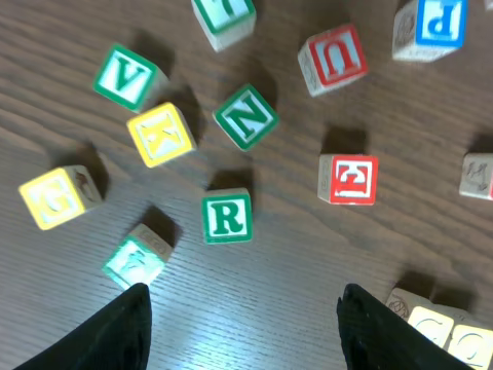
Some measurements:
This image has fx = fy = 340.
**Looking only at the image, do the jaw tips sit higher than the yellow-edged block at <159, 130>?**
no

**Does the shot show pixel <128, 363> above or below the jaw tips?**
below

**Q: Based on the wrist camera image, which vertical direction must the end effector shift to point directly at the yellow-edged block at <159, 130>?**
up

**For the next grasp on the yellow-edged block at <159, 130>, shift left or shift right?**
left

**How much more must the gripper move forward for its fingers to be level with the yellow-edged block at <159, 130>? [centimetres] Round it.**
12

